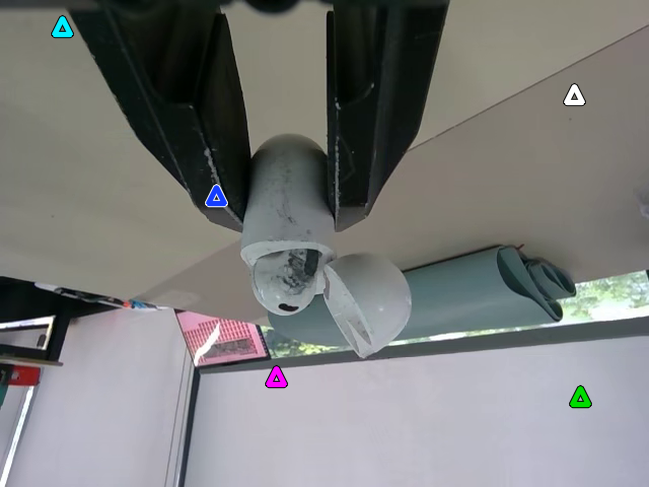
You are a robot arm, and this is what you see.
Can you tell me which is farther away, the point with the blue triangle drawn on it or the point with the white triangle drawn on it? the point with the white triangle drawn on it
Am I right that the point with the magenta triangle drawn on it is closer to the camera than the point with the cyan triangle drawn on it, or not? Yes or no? no
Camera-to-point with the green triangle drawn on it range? 24.8 in
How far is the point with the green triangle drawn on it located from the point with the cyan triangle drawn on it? 30.5 in
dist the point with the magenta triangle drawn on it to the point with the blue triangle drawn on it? 42.7 in
